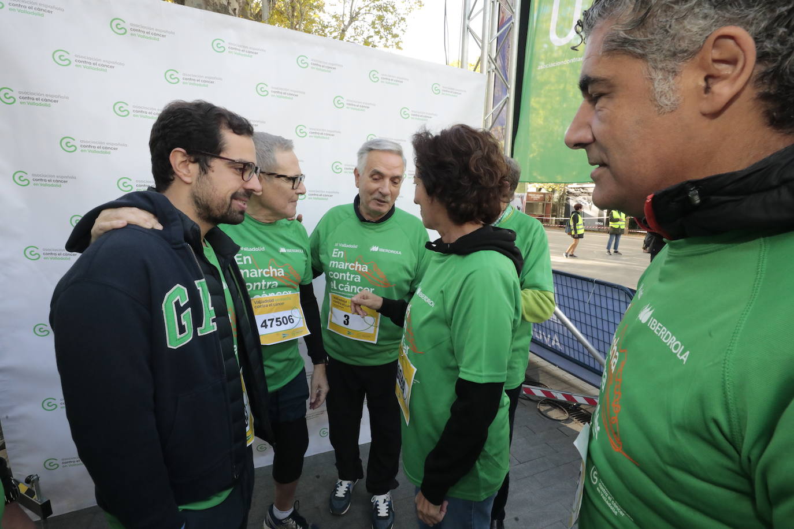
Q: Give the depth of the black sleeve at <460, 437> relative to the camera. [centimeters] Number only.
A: 102.7
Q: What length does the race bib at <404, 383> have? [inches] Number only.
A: 8.5
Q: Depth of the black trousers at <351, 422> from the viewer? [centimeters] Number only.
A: 186.4
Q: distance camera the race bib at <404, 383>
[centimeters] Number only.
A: 127.0
